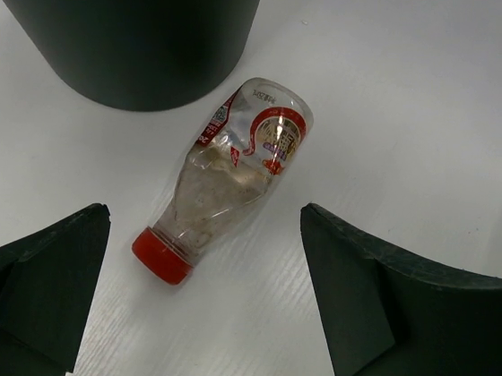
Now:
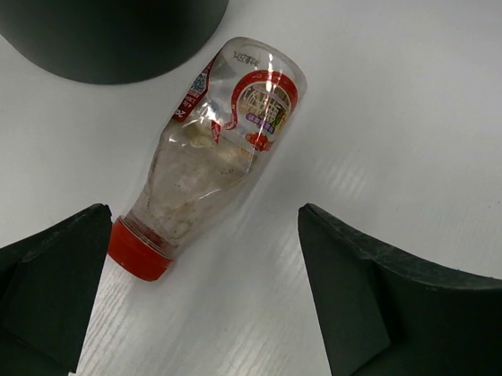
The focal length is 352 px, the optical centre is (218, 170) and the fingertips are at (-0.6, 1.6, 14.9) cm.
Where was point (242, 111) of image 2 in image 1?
[259, 140]
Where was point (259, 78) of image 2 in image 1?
[275, 113]
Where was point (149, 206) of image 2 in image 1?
[176, 218]
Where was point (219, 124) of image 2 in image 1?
[237, 150]
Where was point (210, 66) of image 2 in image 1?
[231, 100]
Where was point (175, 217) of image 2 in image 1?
[198, 229]
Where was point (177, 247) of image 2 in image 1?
[197, 255]
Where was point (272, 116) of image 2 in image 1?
[285, 146]
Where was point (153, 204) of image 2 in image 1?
[178, 217]
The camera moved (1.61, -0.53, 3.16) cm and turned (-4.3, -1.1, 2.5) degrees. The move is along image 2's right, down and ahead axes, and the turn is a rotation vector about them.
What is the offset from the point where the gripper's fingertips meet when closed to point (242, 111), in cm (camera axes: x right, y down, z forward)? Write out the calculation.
Same point in image 1: (259, 140)
Lens distortion: small
Without the rotation = (259, 140) rotated by (4.3, 1.1, -2.5) degrees = (264, 111)
Parallax in x = 264 − 242 = 22 px
Pixels from centre = 264 − 218 = 46 px
Depth = (focal length × move right − pixels from centre × move ahead) / parallax = (352 × 1.61 − 46 × 3.16) / 22 = (566.72 − 145.36) / 22 = 421.36 / 22 = 19.2 cm
Right of the camera = (x − centre x) × depth / focal length = (242 − 218) × 19.2 / 352 = 1.3 cm
Down from the camera = (y − centre y) × depth / focal length = (111 − 170) × 19.2 / 352 = -3.2 cm
Offset = (right, down, depth) − fingertips = (1.3, -3.2, 19.2) − (-0.6, 1.6, 14.9) = (1.9, -4.8, 4.3) cm
Between the fingers? no
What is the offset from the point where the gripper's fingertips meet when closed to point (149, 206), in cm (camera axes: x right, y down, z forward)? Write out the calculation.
Same point in image 1: (176, 218)
Lens distortion: small
Without the rotation = (176, 218) rotated by (4.3, 1.1, -2.5) degrees = (185, 193)
Parallax in x = 185 − 149 = 36 px
Pixels from centre = 185 − 218 = -33 px
Depth = (focal length × move right − pixels from centre × move ahead) / parallax = (352 × 1.61 − (-33) × 3.16) / 36 = (566.72 − (-104.28)) / 36 = 671 / 36 = 18.6 cm
Right of the camera = (x − centre x) × depth / focal length = (149 − 218) × 18.6 / 352 = -3.6 cm
Down from the camera = (y − centre y) × depth / focal length = (206 − 170) × 18.6 / 352 = 1.9 cm
Offset = (right, down, depth) − fingertips = (-3.6, 1.9, 18.6) − (-0.6, 1.6, 14.9) = (-3.0, 0.3, 3.7) cm
Between the fingers? no
